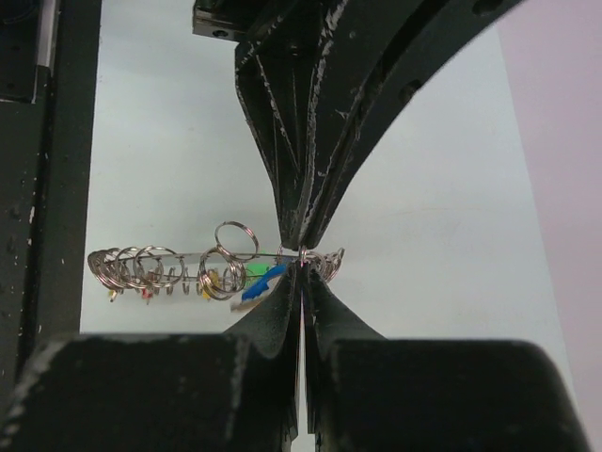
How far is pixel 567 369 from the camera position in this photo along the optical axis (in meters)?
0.589

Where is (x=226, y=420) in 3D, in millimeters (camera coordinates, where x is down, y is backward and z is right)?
(16, -31, -7)

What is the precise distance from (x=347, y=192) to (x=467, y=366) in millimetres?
458

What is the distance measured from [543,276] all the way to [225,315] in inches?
21.16

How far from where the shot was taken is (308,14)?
119mm

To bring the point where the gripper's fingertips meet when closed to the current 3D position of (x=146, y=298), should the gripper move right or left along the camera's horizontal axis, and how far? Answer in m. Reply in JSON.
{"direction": "left", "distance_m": 0.153}

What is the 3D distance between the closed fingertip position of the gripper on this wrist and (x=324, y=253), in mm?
301

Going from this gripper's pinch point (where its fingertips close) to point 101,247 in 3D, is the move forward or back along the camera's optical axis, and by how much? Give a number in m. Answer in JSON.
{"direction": "forward", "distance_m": 0.199}

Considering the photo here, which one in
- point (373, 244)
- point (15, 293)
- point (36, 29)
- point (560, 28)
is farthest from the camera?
point (560, 28)

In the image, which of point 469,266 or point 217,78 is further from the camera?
point 469,266

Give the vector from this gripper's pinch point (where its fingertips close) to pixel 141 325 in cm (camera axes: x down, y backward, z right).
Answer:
(7.5, -19.8, -15.4)

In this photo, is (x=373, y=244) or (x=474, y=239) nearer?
(x=373, y=244)

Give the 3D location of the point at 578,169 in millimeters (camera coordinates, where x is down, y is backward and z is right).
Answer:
(-97, -591, 445)

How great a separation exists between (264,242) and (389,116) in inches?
11.98

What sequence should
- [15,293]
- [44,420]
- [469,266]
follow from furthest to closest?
1. [469,266]
2. [15,293]
3. [44,420]

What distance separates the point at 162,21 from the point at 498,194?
558mm

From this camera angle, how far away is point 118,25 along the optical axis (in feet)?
1.327

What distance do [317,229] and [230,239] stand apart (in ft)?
0.845

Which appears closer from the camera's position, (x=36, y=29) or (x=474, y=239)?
(x=36, y=29)

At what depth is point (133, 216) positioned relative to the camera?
14.41 inches

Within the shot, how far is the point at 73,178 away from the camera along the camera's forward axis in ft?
1.159

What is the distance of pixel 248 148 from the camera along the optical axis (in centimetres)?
43.6

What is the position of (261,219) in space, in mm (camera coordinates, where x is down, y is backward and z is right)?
(-10, -422, -51)

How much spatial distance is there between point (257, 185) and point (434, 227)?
271mm

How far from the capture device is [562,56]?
24.27 inches

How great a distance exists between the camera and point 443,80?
62.3cm

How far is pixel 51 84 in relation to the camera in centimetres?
36.2
